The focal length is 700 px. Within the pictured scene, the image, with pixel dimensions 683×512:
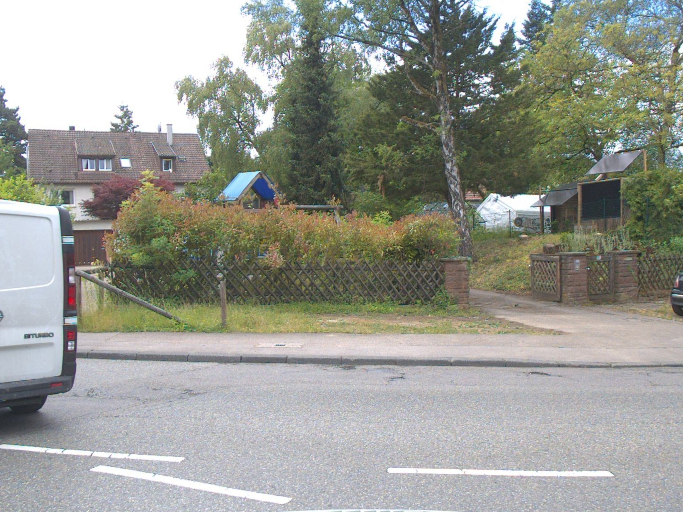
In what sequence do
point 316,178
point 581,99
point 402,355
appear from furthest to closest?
point 316,178 → point 581,99 → point 402,355

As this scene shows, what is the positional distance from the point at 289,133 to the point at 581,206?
63.4 ft

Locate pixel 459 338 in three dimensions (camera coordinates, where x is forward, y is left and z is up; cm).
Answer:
(1163, -195, -130)

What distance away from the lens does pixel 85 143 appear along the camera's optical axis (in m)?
61.6

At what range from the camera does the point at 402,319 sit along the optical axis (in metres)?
14.7

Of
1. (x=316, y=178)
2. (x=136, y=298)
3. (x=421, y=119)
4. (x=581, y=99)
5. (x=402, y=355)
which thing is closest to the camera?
(x=402, y=355)

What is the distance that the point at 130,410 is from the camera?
708 cm

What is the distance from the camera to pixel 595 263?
695 inches

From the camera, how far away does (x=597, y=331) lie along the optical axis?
12693 mm

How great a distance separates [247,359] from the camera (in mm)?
10104

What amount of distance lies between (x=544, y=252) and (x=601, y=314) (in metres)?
6.65

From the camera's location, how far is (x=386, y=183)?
25.3 m

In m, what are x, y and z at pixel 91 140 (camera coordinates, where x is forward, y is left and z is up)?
(62.32, 22.18, 9.80)

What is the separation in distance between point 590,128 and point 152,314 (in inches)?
861

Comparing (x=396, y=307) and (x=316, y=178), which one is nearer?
(x=396, y=307)

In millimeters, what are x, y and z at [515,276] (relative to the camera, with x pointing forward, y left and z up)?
(20568, -5085, -569)

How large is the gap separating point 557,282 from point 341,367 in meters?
9.49

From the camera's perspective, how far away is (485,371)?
31.5 ft

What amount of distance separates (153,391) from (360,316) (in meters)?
7.12

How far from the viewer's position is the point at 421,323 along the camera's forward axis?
1400cm

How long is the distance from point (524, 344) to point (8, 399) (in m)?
7.88

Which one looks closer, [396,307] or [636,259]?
[396,307]

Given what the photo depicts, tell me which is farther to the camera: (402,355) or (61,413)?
(402,355)
